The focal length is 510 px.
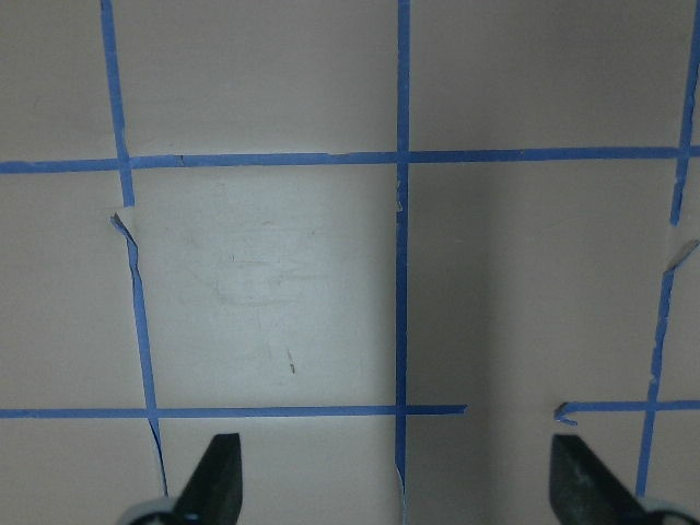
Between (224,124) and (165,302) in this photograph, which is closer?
(224,124)

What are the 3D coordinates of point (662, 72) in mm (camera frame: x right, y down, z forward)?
(256, -158, 420)

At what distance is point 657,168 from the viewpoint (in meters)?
0.438

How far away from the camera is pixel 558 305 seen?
1.527ft

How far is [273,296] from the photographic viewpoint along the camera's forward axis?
1.527ft

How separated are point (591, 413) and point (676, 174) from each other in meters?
0.235

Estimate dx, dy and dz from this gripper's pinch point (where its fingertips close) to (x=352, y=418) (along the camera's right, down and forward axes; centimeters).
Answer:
(-1.4, 9.4, 33.2)

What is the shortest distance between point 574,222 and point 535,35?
162 mm

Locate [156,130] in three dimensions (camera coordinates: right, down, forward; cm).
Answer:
(-16.9, -11.2, 43.3)

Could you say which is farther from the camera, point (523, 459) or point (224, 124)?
point (523, 459)

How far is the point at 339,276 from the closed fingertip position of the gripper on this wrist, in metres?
0.305

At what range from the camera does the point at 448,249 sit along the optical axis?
45.4cm

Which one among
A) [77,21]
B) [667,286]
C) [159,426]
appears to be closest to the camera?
[77,21]

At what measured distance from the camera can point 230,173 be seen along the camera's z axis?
440 millimetres

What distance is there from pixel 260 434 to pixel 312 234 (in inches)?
8.14

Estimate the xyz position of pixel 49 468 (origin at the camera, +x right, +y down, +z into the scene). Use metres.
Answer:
(-0.307, 0.209, 0.507)

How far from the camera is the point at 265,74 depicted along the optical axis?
42.2cm

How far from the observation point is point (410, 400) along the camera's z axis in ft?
1.600

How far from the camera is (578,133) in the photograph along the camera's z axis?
431 mm

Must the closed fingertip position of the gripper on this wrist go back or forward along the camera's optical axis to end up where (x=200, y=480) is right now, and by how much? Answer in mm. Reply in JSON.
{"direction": "back", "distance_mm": 41}

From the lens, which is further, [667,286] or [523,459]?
[523,459]

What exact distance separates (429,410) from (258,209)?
0.251m

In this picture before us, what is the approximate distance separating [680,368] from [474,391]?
197 millimetres

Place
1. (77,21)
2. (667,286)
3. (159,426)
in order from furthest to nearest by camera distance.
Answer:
(159,426), (667,286), (77,21)

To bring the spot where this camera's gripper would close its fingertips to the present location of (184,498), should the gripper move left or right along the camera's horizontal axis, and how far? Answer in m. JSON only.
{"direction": "left", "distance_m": 0.050}

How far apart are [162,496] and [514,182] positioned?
0.460 meters

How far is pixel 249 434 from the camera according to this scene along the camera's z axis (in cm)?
49.7
